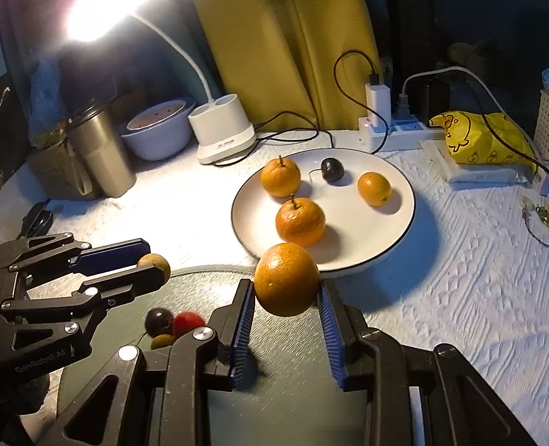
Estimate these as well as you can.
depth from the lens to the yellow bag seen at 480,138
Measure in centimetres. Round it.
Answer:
The camera is 21 cm from the yellow bag seen at 480,138.
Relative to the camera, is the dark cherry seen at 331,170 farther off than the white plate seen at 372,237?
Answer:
Yes
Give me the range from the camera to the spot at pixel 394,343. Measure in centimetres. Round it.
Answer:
It's 7 cm away.
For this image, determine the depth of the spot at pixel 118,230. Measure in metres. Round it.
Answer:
0.32 m.
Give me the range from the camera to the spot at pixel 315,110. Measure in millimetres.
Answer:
395 mm from the camera.
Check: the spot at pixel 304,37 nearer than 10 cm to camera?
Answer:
No
